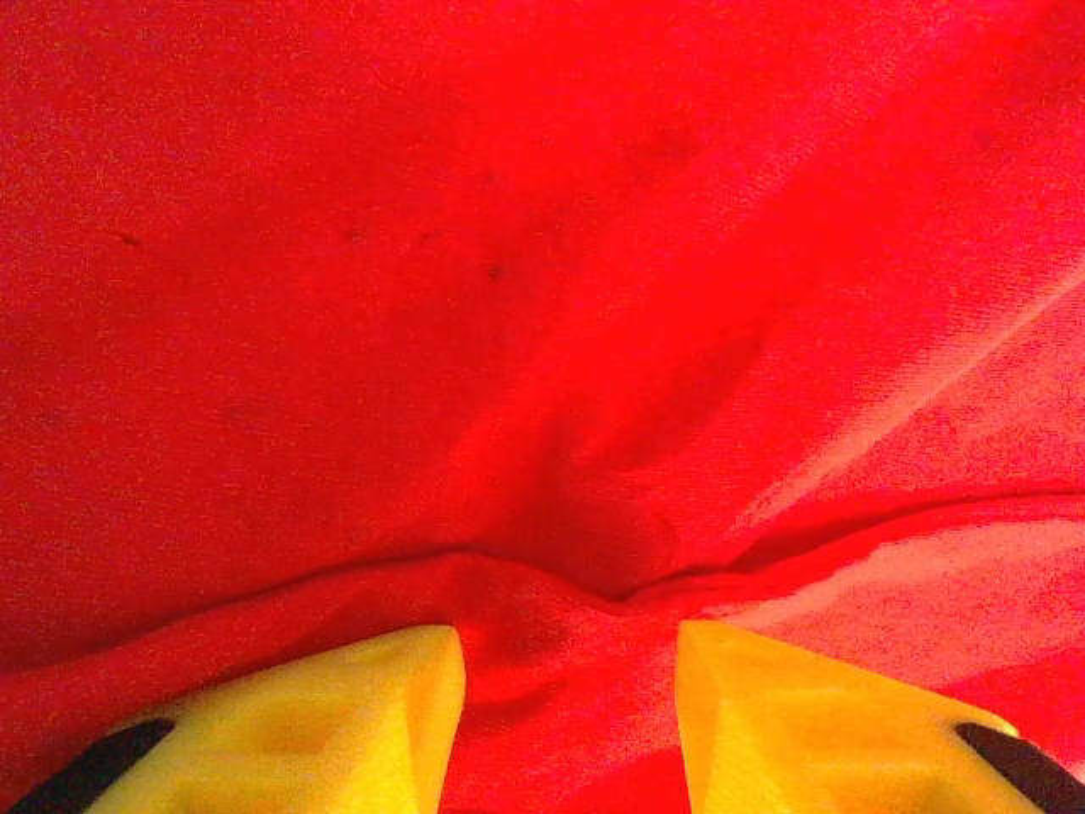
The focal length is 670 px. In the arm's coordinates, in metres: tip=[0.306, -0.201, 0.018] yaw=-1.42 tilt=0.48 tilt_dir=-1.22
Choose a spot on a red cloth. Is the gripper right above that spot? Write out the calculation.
Red cloth: at (551, 329)
Where the gripper would land: (560, 658)
Error right in the image: about -0.002 m
Error up in the image: about 0.047 m
Image right, in the arm's axes = (cos(yaw), sin(yaw)) = (cos(-1.42), sin(-1.42)) = (0.150, -0.989)
Image up, in the arm's axes = (-sin(yaw), cos(yaw)) = (0.989, 0.150)
Move = error right * image right + error up * image up = -0.002 * (0.150, -0.989) + 0.047 * (0.989, 0.150) = (0.046, 0.009) m
Goal = tip + move = (0.306, -0.201) + (0.046, 0.009) = (0.352, -0.192) m
Distance to move = sqrt(0.046^2 + 0.009^2) = 0.047 m
Lined up (within 0.02 m)? 0.047 >= 0.02, so no
